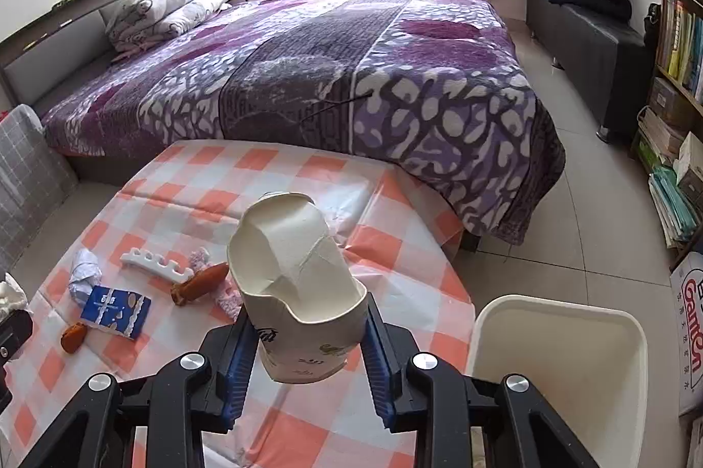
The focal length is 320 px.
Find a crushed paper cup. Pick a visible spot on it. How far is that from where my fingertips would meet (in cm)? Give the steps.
Where the fingertips would meet: pixel (313, 312), depth: about 12.9 cm
Crushed paper cup: pixel (306, 307), depth: about 9.4 cm
Forward = object depth - fingertip depth = 9.4 - 12.9 = -3.5 cm
Right of the fingertips: about -0.2 cm
Down from the fingertips: about -1.1 cm
Total distance = sqrt(forward^2 + right^2 + down^2) = sqrt((-3.5)^2 + (-0.2)^2 + (-1.1)^2) = 3.7 cm
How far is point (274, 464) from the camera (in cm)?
20.6
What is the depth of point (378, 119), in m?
0.44
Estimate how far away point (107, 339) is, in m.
0.32
